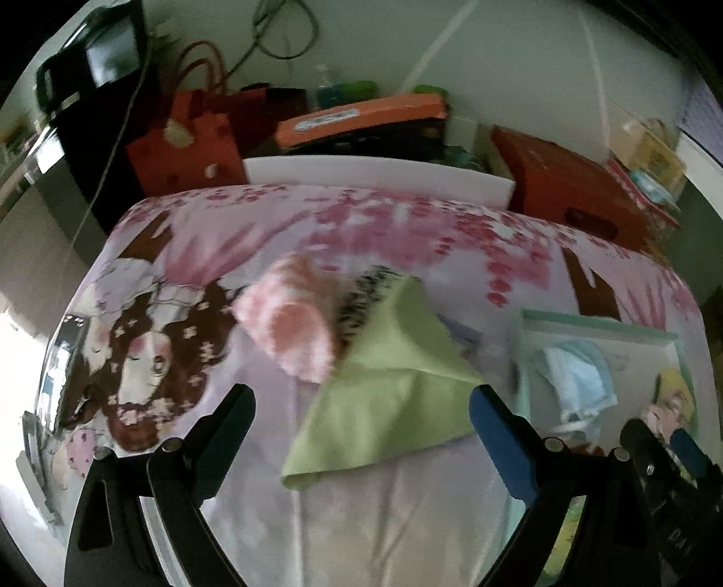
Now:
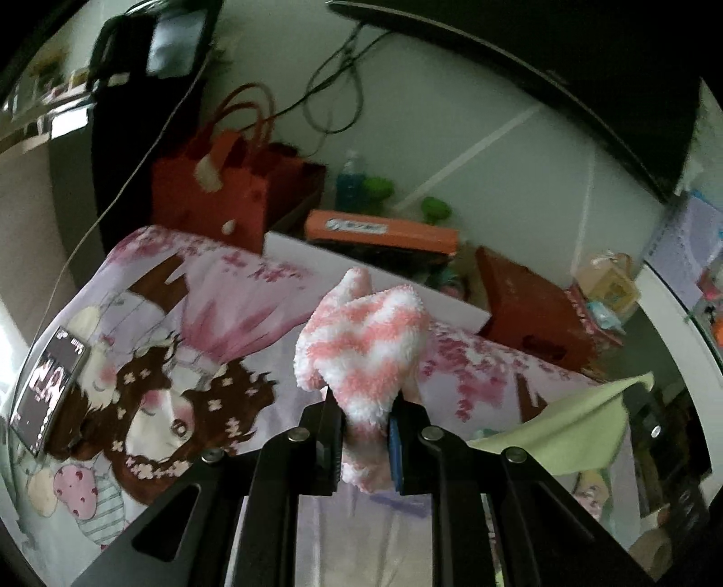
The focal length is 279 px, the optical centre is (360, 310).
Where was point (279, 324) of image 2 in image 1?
[259, 236]
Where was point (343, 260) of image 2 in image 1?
[327, 159]
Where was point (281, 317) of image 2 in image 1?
[261, 230]
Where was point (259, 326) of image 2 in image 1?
[238, 244]
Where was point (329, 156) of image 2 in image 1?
[301, 78]
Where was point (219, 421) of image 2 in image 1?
[194, 348]
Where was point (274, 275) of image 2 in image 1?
[256, 195]
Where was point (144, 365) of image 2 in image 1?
[131, 316]
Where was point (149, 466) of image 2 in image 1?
[134, 411]
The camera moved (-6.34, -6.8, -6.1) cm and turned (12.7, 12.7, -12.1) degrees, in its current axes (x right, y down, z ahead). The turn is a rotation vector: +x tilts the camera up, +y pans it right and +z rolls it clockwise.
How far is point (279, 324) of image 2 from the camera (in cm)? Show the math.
Same point in image 1: (259, 236)
Lens distortion: too large to triangulate
Depth by eye ≈ 34.2 cm
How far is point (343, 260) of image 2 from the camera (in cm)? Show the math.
Same point in image 1: (327, 159)
Lens distortion: too large to triangulate
Depth by eye ≈ 43.1 cm
